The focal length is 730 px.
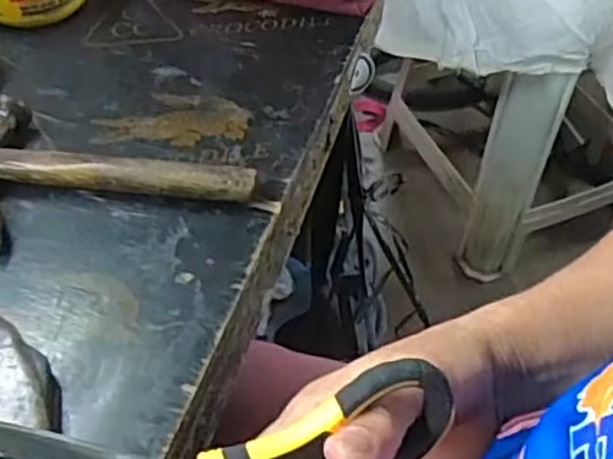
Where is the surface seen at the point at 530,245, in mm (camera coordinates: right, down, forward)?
(402, 25, 1310)

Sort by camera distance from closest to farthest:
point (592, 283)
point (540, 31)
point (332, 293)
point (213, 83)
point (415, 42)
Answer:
point (592, 283) → point (213, 83) → point (332, 293) → point (540, 31) → point (415, 42)

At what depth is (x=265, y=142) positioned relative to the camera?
50.5 centimetres

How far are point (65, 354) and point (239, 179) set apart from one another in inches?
5.52

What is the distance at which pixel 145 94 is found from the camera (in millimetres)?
535

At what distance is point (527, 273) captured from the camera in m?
1.348

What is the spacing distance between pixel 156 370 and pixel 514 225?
958 mm

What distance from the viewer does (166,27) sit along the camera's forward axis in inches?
23.05

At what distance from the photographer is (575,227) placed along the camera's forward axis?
1.311 meters

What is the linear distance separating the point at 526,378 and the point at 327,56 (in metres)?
0.318

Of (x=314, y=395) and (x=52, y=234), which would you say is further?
(x=52, y=234)

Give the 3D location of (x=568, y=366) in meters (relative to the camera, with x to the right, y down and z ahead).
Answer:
(0.122, 0.062, 0.347)

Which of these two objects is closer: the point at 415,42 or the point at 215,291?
the point at 215,291

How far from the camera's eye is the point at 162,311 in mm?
424

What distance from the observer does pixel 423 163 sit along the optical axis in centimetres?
145.4

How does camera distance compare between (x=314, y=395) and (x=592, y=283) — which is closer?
(x=314, y=395)

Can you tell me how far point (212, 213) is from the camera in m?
0.466

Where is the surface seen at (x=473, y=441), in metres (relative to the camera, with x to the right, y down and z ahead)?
(0.073, 0.091, 0.331)

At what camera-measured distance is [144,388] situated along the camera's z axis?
1.293 ft

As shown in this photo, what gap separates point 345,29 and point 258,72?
93mm

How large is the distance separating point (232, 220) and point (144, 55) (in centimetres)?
18.4

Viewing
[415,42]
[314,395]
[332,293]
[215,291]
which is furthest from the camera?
[415,42]

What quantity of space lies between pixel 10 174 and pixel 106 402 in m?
0.166
